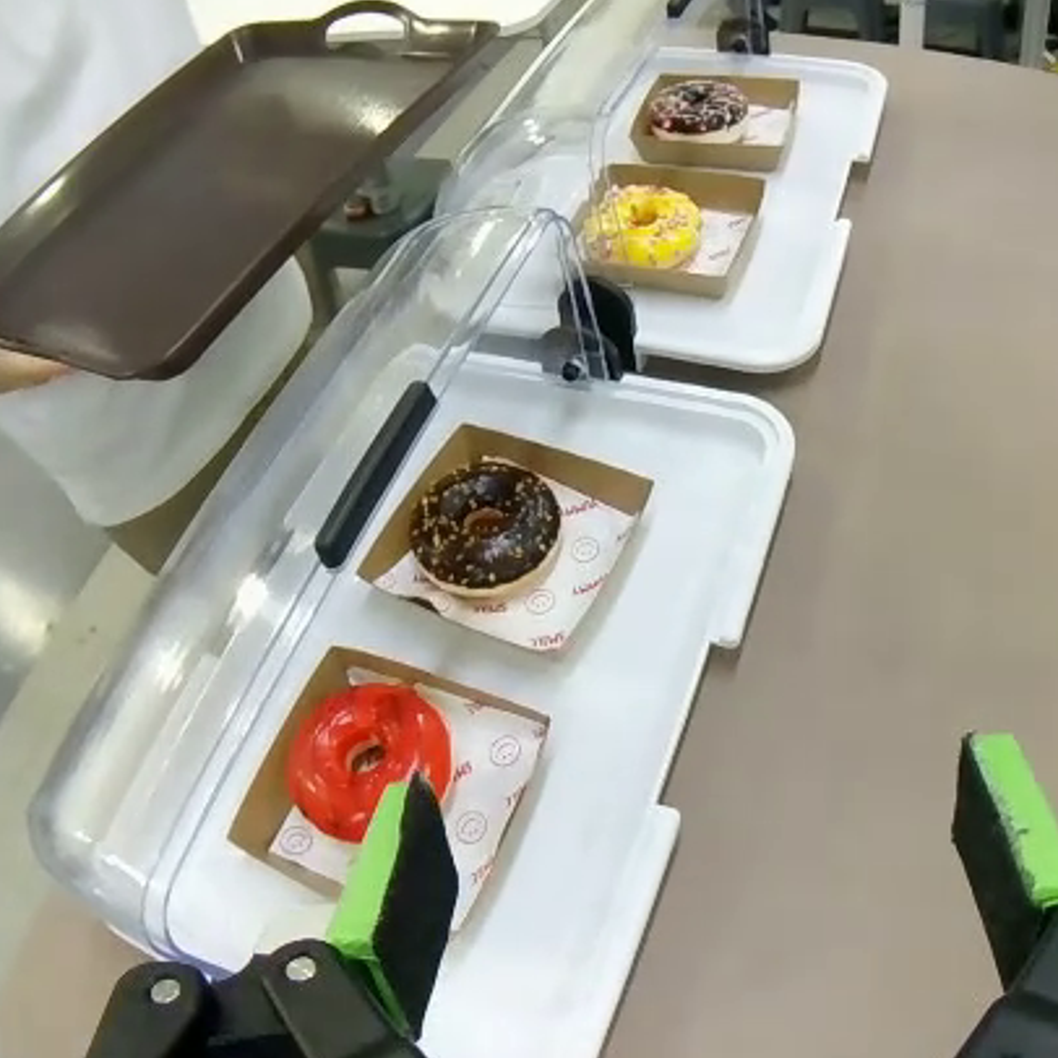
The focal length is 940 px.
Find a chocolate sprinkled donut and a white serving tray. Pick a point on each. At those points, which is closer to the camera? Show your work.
Chocolate sprinkled donut: pixel (488, 522), depth ≈ 56.9 cm
White serving tray: pixel (540, 965), depth ≈ 43.1 cm
Compare the depths: 43.1 < 56.9
Closer: white serving tray
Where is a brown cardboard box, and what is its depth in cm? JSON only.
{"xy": [267, 803], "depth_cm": 48.2}
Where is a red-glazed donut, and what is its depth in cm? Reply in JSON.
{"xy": [376, 736], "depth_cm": 48.9}
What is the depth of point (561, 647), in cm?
52.2
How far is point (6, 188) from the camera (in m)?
0.511
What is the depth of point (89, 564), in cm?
176.8
